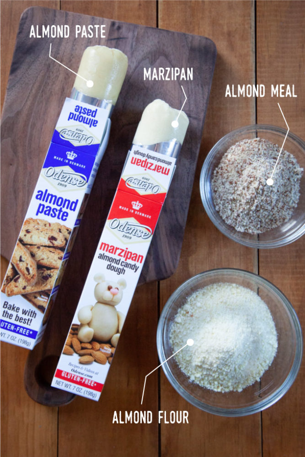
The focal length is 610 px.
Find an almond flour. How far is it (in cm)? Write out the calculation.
Pixel: (224, 337)
Opposite edges: (216, 284), (232, 390)
Size in the image = sqrt((232 - 216)^2 + (390 - 284)^2) = 107 px
Physical size ≈ 8.6 cm
Distance = focal length * physical size / size in the image = 610 * 8.6 / 107 = 49.0 cm
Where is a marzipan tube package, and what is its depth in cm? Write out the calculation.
Pixel: (120, 252)
Opposite edges: (74, 392), (168, 106)
Size in the image = sqrt((168 - 74)^2 + (392 - 106)^2) = 301 px
Physical size ≈ 23.0 cm
Distance = focal length * physical size / size in the image = 610 * 23.0 / 301 = 46.6 cm
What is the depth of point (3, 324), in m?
0.47
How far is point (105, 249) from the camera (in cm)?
46.8
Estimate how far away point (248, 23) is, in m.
0.53
